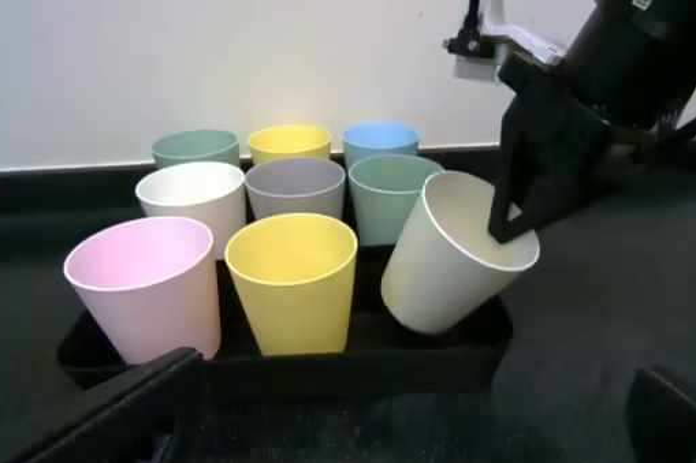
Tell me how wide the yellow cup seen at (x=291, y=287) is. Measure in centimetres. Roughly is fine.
Around 6 cm
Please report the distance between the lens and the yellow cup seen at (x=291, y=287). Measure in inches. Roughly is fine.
Around 9 in
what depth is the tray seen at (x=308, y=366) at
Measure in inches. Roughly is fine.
Around 10 in
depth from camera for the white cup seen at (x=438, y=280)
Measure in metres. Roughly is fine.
Around 0.25 m
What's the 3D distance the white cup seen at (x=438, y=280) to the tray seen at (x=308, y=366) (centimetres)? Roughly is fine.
Around 9 cm
